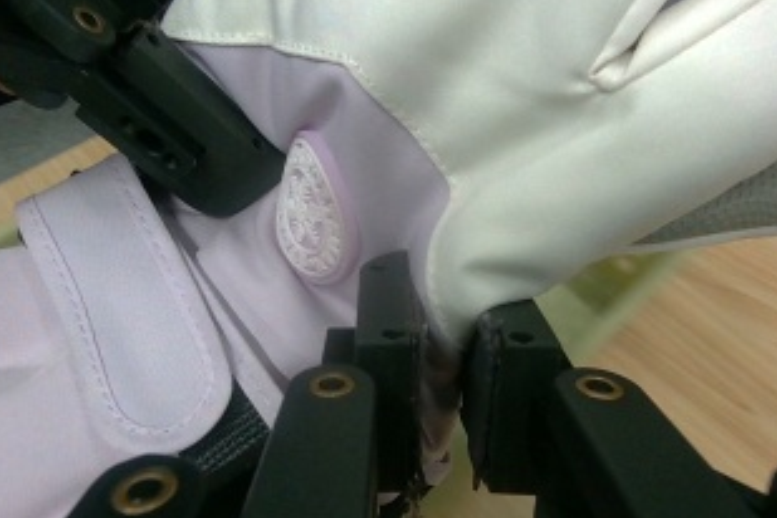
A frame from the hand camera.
Question: Report the longest visible dimension of the embossed oval badge located at column 315, row 225.
(A) 0.029 m
(B) 0.046 m
(C) 0.012 m
(D) 0.019 m
Answer: (A) 0.029 m

Question: How far off is the embossed oval badge located at column 315, row 225 from whoever took this picture?
(A) 0.038 m
(B) 0.105 m
(C) 0.064 m
(D) 0.174 m
Answer: (B) 0.105 m

